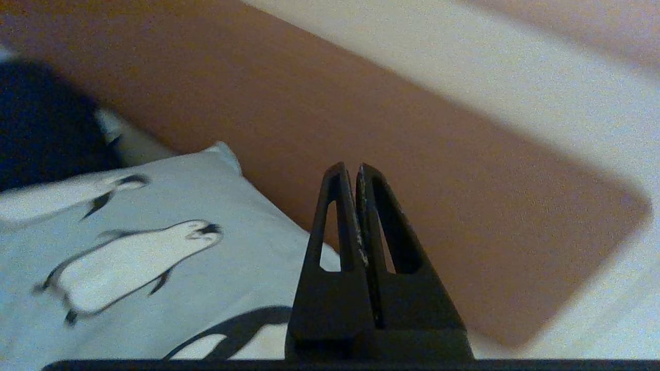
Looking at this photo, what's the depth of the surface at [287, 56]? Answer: 500 mm
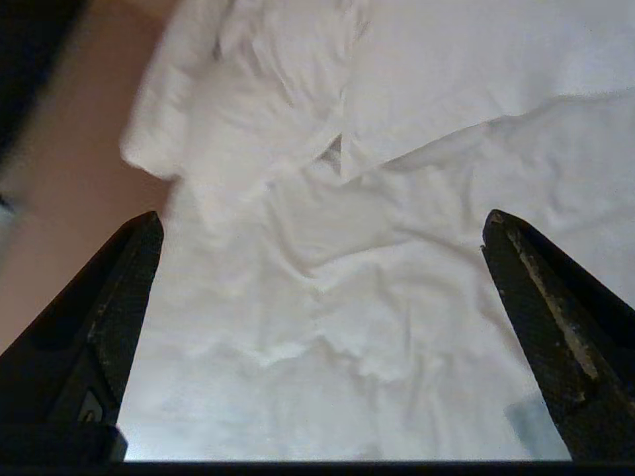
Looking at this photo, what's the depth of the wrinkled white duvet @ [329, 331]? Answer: 609 mm
